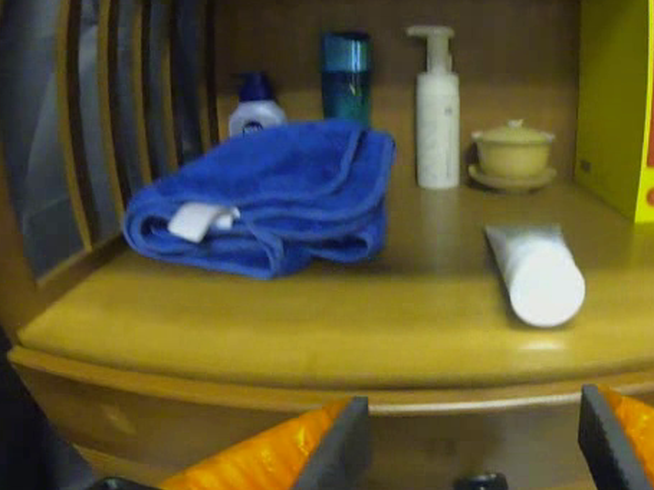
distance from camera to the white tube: 20.4 cm.
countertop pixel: <403, 316>
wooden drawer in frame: Yes.
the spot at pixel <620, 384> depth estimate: 16.4 cm.
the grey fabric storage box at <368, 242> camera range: No grey fabric storage box in this image.
